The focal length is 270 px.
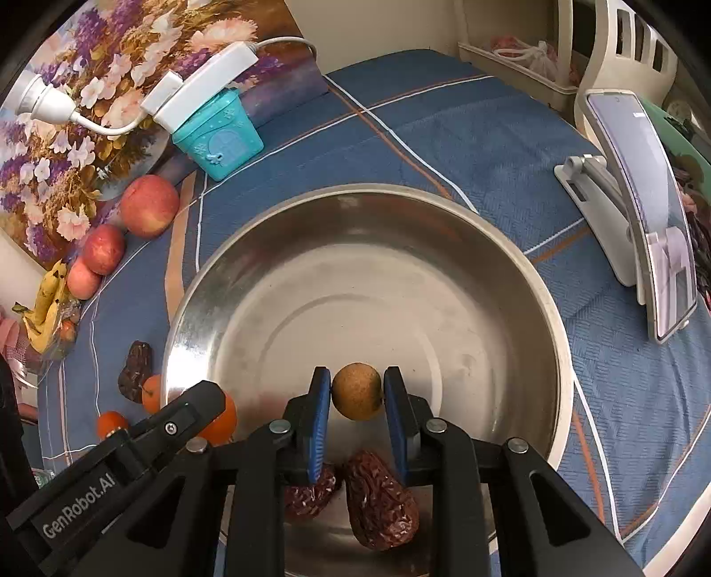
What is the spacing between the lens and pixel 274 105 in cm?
26.4

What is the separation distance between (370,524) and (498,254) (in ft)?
0.455

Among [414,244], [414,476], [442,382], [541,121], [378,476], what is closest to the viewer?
[414,476]

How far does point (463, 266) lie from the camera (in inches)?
5.44

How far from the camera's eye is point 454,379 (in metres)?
0.131

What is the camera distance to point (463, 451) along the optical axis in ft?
0.204

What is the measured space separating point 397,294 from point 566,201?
0.148 meters

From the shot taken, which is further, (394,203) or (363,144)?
(363,144)

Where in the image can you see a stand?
[609, 226]

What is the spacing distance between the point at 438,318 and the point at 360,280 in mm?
52

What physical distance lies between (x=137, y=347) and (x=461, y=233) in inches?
10.34

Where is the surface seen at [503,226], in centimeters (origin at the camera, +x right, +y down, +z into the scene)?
(9.5, -5.0, 15.0)

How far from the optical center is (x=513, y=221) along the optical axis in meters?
0.150

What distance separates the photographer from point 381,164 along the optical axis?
0.635ft

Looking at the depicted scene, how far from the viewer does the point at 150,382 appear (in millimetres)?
156

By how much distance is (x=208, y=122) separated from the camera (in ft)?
0.625

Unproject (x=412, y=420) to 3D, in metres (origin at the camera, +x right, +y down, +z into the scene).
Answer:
(0.018, 0.036, 0.080)

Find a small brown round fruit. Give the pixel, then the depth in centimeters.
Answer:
(357, 391), 11.0 centimeters

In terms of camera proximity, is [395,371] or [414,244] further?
[414,244]
